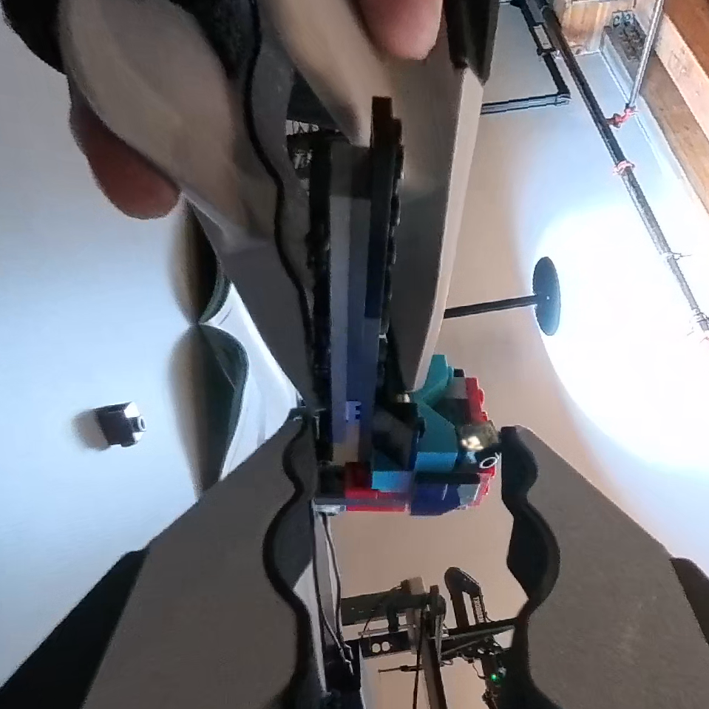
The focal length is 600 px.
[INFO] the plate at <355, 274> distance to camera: 118 mm.
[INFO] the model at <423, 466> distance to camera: 141 mm.
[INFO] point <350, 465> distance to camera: 147 mm.
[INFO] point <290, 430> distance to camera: 129 mm.
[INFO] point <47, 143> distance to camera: 195 mm.
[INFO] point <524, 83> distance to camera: 4767 mm.
